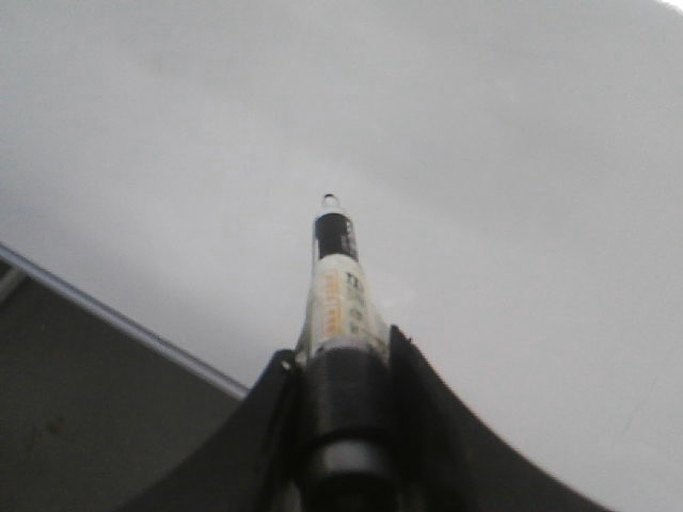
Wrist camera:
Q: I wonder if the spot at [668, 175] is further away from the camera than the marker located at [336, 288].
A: Yes.
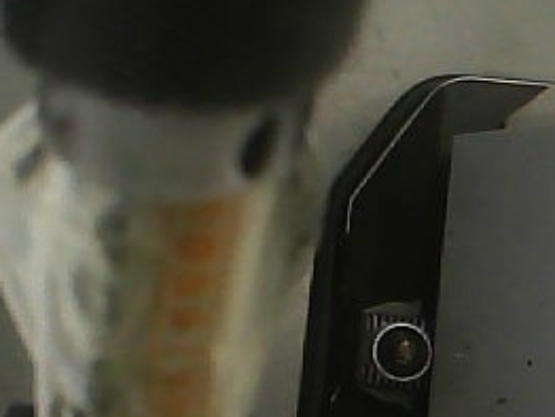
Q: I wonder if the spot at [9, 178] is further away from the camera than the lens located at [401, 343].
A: No.
